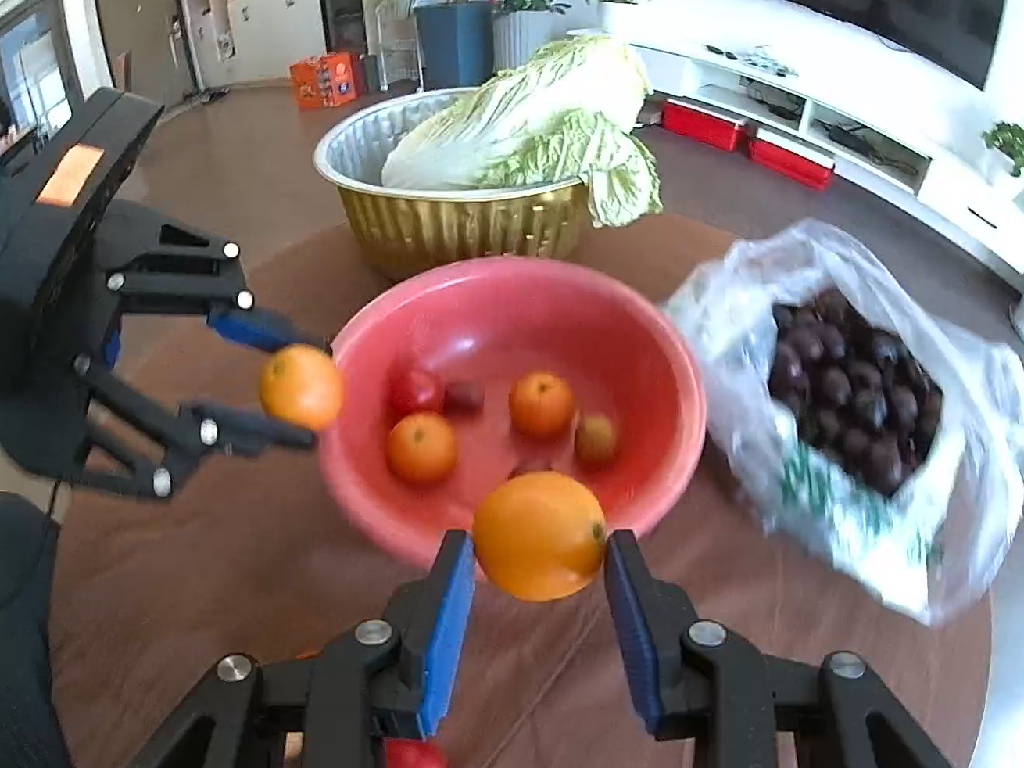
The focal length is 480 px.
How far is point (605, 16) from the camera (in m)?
1.460
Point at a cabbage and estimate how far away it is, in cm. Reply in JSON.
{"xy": [556, 117], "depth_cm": 25.6}
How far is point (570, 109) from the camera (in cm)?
25.4
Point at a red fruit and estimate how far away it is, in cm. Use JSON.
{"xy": [417, 767], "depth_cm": 15.4}
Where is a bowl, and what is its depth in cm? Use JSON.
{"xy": [490, 318], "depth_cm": 29.7}
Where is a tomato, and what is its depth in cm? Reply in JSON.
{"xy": [417, 389], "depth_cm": 26.0}
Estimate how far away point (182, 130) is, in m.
2.439
